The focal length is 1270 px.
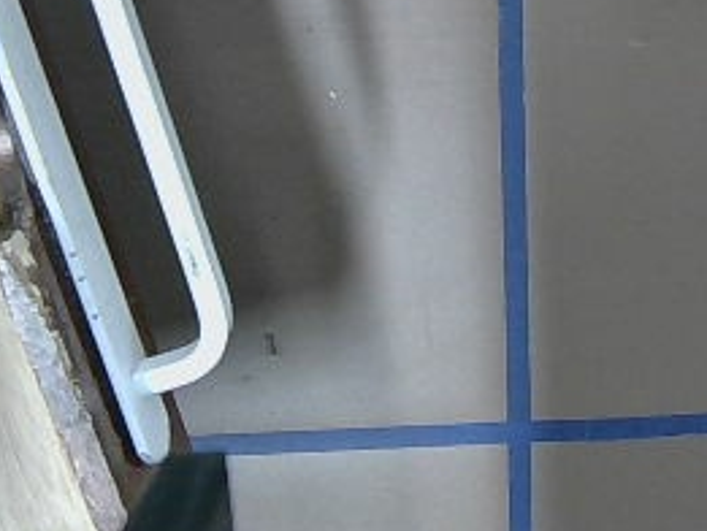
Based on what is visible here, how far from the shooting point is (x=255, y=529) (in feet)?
1.832

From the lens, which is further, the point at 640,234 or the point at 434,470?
the point at 434,470

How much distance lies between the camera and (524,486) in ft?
1.785

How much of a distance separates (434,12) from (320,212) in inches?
3.63

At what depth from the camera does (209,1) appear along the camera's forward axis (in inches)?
19.22

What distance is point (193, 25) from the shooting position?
492 millimetres

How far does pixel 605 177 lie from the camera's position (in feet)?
1.636

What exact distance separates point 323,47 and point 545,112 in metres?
0.090

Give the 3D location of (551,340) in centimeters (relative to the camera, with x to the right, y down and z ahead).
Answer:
(8.2, 3.1, 52.2)

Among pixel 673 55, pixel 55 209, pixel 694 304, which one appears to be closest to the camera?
pixel 55 209

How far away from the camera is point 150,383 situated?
36.6cm

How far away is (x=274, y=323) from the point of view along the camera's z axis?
1.733 feet

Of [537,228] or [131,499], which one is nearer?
[131,499]

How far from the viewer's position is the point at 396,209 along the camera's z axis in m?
0.509

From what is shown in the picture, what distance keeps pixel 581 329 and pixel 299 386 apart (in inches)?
4.67

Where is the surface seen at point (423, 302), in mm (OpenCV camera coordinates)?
(29, 15, 521)

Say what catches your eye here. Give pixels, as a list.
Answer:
- handle [79,93]

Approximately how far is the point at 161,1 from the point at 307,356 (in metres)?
0.154
